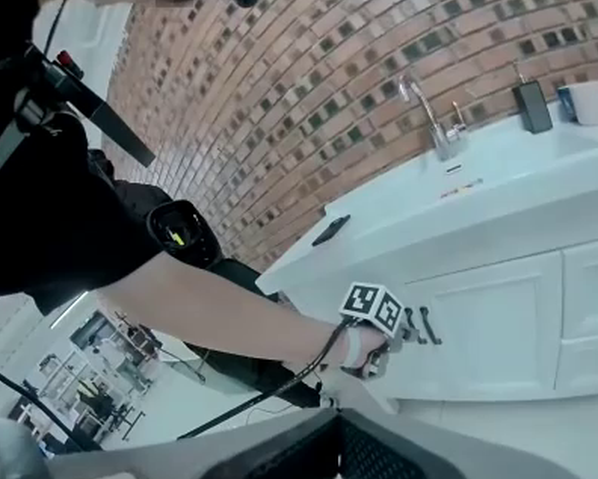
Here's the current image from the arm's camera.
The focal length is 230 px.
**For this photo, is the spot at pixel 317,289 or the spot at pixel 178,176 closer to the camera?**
the spot at pixel 317,289

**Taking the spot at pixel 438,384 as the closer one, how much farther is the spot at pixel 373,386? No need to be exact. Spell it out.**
eighteen centimetres

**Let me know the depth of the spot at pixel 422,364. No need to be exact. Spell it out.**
fifty centimetres

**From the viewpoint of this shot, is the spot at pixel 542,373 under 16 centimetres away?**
no

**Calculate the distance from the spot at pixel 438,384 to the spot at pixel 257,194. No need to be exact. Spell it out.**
one hundred nine centimetres

